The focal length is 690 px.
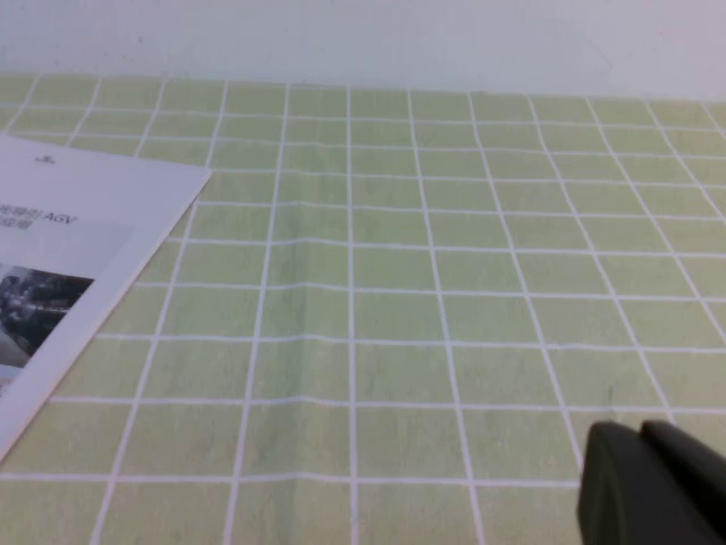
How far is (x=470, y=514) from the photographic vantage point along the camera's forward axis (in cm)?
26.8

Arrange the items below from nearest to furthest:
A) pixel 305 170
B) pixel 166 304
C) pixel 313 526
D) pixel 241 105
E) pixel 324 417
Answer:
pixel 313 526, pixel 324 417, pixel 166 304, pixel 305 170, pixel 241 105

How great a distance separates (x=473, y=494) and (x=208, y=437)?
111 millimetres

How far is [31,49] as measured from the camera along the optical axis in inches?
21.12

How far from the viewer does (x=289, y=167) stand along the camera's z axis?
0.46 m

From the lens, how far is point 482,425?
30.3 centimetres

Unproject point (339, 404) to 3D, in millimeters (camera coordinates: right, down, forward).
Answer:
(-9, 52, 306)

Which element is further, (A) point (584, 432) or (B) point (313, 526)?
(A) point (584, 432)

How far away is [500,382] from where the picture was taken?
1.058ft

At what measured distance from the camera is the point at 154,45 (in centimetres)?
53.7

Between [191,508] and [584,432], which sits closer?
[191,508]

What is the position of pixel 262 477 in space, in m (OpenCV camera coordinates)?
(-0.039, 0.076, 0.276)

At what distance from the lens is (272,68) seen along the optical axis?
0.55m

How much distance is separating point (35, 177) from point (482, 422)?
0.32 metres

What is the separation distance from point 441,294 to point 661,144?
0.844 feet

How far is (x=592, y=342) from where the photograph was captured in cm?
34.7

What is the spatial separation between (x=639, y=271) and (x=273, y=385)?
0.22 meters

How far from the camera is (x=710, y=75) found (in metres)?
0.56

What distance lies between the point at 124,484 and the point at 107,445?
2.1 centimetres

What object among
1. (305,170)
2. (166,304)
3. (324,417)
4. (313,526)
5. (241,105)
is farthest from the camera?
(241,105)

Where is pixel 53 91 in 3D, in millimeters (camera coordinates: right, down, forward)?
(-231, -148, 523)

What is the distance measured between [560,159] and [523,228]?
98 millimetres
